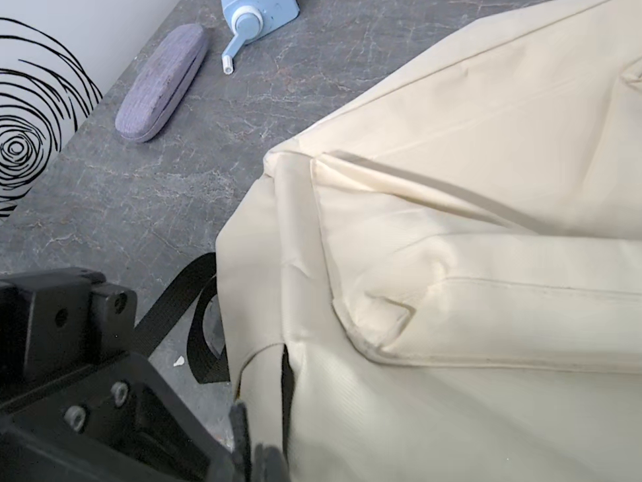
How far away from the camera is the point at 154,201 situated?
45.1cm

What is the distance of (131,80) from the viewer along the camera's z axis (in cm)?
56.4

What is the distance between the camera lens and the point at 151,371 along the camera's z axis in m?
0.16

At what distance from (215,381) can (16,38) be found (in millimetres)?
510

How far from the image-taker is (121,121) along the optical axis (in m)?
0.48

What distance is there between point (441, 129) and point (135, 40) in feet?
1.78

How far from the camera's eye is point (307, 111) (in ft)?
1.42

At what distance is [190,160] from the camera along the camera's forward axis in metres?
0.46

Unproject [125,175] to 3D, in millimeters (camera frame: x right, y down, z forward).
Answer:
(-231, -72, 485)

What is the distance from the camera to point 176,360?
358 mm

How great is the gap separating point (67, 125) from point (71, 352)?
0.59 meters

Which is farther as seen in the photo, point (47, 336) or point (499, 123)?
point (499, 123)

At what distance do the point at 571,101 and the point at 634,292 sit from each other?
5.37 inches

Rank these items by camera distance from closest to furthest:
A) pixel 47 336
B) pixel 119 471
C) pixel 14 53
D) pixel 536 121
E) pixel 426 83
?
pixel 119 471
pixel 47 336
pixel 536 121
pixel 426 83
pixel 14 53

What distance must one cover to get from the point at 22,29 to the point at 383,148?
52.1cm

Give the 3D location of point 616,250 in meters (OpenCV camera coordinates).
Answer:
(0.122, 0.003, 0.214)

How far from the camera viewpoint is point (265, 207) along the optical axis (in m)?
0.32

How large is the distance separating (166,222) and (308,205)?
19.6cm

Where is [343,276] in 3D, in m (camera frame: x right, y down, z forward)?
(0.010, 0.019, 0.264)

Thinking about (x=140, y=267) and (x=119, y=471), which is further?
(x=140, y=267)

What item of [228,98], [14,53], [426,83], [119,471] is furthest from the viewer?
[14,53]

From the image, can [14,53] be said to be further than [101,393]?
Yes

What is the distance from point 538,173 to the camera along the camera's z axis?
28.6 centimetres
